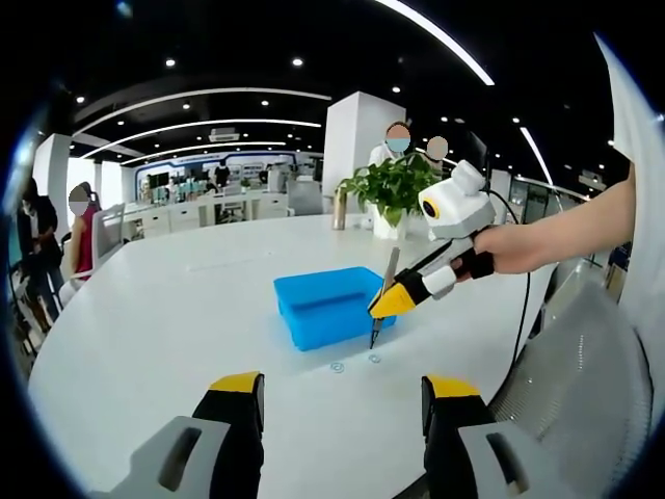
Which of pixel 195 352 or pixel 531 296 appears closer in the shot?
pixel 195 352

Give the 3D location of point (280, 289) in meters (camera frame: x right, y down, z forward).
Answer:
(-0.099, 0.028, 0.320)

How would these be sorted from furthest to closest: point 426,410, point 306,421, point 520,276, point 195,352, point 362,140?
point 362,140
point 520,276
point 195,352
point 306,421
point 426,410

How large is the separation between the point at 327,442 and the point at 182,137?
610.2 cm

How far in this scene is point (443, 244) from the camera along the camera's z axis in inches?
9.71

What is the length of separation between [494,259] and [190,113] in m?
5.082

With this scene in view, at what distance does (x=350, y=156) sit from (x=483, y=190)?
122.52 inches

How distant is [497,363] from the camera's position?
244mm

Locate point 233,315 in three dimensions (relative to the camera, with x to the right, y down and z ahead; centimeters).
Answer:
(-18.6, 7.4, 32.4)

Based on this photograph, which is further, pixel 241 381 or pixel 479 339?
pixel 479 339

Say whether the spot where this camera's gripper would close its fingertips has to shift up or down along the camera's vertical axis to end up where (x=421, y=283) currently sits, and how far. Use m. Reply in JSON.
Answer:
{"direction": "up", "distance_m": 0.045}

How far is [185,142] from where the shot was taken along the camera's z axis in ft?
11.713

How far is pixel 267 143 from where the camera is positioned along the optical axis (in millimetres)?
4379

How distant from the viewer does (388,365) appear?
25.5 cm

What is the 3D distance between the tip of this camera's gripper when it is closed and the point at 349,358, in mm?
158

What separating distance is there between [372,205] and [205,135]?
17.769ft

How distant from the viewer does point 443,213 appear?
216 mm

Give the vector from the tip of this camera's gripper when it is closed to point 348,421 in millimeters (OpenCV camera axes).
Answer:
(0, 90, 64)

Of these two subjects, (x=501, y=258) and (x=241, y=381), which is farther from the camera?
(x=501, y=258)

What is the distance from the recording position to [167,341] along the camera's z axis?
9.29 inches

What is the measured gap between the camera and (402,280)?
0.235 meters

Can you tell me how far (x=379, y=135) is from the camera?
285.5 centimetres

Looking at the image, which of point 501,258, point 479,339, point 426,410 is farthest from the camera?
point 479,339

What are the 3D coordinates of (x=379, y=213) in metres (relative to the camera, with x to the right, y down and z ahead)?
(0.123, -0.204, 0.759)

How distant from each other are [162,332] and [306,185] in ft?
8.660

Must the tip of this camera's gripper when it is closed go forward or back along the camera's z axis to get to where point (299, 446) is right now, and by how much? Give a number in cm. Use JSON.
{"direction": "forward", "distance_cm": 3.2}

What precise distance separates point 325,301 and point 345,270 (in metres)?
0.065
